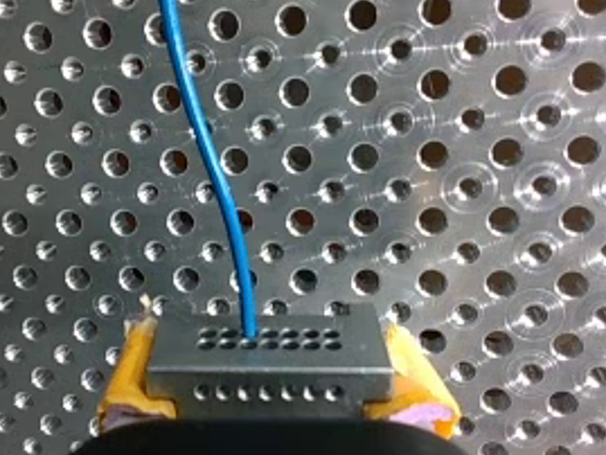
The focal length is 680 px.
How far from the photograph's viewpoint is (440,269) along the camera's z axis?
8.37 inches

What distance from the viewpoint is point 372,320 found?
0.12 metres

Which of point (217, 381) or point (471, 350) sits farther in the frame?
point (471, 350)

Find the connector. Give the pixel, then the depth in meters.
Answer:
[269,352], 0.115 meters

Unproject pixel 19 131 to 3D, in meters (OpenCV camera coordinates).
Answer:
(-0.094, -0.032, 0.220)

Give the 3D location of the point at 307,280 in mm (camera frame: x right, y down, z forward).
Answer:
(1, 18, 225)

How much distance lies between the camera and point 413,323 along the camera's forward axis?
219 millimetres

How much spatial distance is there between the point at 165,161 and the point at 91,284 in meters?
0.05

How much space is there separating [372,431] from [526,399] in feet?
0.51

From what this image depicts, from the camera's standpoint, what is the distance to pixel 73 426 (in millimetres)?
251

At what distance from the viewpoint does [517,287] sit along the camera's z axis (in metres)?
0.21

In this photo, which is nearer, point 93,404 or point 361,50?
point 361,50

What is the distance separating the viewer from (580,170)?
199mm

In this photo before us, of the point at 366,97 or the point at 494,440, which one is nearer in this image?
the point at 366,97

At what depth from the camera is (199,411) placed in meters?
0.11

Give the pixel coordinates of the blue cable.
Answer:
(215, 154)

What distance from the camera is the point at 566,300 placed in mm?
210

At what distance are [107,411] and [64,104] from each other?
0.432 ft
